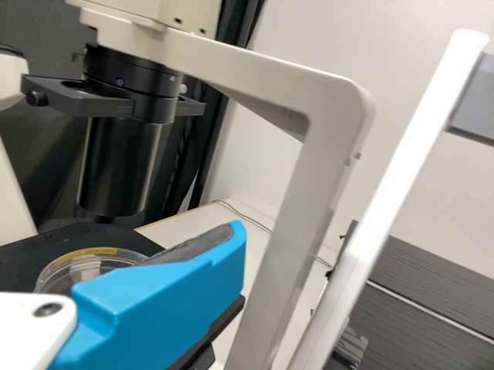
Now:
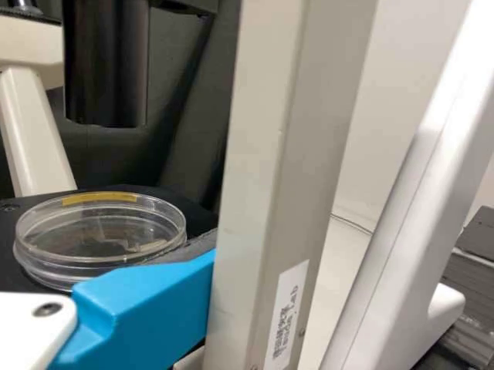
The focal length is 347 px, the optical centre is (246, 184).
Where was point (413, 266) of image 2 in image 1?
[339, 331]
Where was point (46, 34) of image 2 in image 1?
[4, 63]
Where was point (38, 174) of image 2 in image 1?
out of view
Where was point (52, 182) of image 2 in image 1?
[12, 214]
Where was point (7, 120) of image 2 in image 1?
out of view
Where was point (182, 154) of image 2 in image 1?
hidden
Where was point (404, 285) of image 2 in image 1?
[333, 340]
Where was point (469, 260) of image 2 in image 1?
hidden
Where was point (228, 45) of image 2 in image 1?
hidden
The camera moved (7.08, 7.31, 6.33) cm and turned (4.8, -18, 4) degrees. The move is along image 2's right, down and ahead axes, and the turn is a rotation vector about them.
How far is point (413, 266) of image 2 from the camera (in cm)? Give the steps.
In image 1: (339, 331)
Lens distortion: small
Without the rotation = (339, 331) rotated by (-4.8, 18, -4) degrees = (493, 382)
Shift in y = 382 - 266 = 116 px
Pixels from centre = 382 - 184 = 198 px
Depth = (focal length × move down - pixels from centre × move ahead) / shift = (347 × 7.31 - 198 × 6.33) / 116 = (2536.57 - 1253.34) / 116 = 1283.23 / 116 = 11.1 cm
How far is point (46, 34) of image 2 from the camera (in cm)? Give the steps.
In image 1: (4, 63)
Lens distortion: small
Without the rotation = (4, 63) rotated by (-4.8, 18, -4) degrees = (138, 120)
Shift in x = 138 - 46 = 92 px
Pixels from centre = 138 - 246 = -108 px
Depth = (focal length × move right - pixels from centre × move ahead) / shift = (347 × 7.08 - (-108) × 6.33) / 92 = (2456.76 - (-683.64)) / 92 = 3140.4 / 92 = 34.1 cm
